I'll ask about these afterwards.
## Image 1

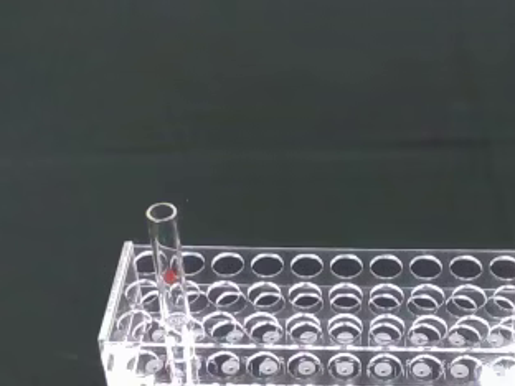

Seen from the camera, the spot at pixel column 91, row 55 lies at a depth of 92 cm.
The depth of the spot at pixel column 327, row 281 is 60 cm.
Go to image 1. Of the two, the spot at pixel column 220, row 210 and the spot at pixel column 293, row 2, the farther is the spot at pixel column 293, row 2.
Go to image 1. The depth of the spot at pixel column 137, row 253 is 62 cm.
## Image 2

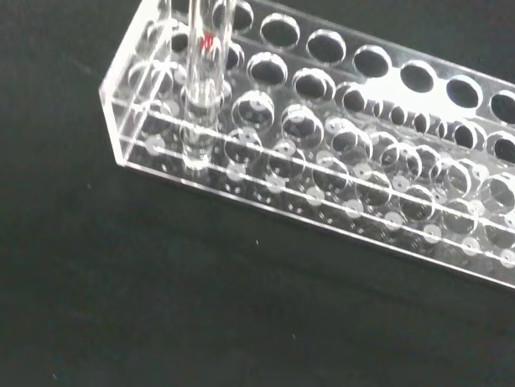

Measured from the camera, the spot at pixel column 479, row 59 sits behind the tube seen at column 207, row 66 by 14 cm.
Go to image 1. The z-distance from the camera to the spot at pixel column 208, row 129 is 83 cm.
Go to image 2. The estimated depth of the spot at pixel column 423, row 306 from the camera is 29 cm.
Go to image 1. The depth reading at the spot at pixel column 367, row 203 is 75 cm.
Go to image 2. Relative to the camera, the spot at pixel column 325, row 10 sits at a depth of 35 cm.
